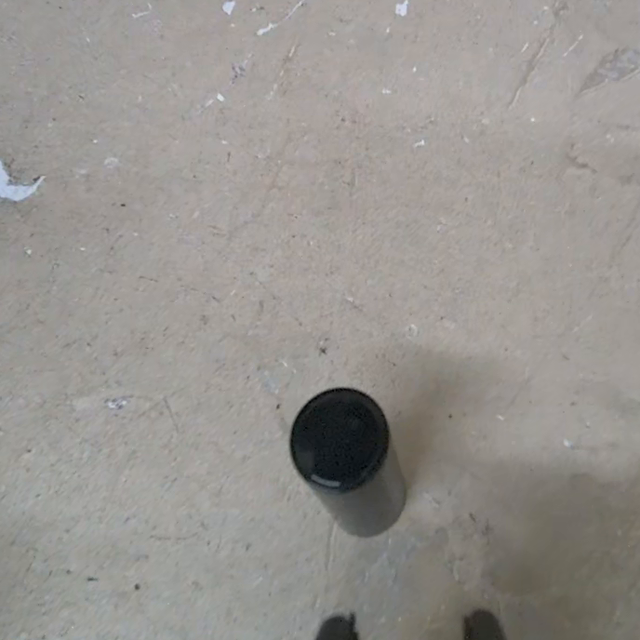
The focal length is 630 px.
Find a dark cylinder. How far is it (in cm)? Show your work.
Pixel: (344, 460)
Endpoints: (302, 477), (391, 451)
Span in pixels = √((391 − 302)² + (477 − 451)²) = 93 px
Real span ≈ 1.8 cm
Distance = focal length × real span ÷ span in pixels = 630 × 1.8 ÷ 93 = 12.2 cm
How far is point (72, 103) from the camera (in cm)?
23.8
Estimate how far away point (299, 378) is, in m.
0.180
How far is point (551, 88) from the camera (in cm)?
22.4
